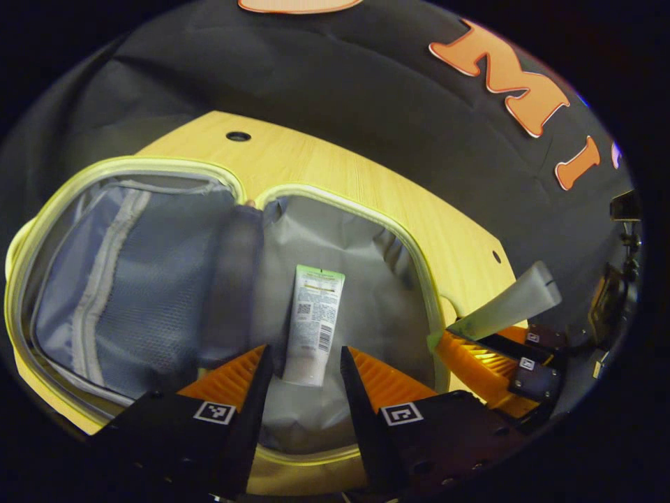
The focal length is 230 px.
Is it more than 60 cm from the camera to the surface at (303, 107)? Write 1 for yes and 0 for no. 0
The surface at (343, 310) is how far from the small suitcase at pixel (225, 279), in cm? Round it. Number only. 15
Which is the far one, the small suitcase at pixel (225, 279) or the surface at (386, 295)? surface at (386, 295)
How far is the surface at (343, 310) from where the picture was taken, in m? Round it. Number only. 0.25
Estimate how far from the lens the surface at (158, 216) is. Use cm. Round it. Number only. 18
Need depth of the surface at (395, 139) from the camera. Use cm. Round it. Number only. 49
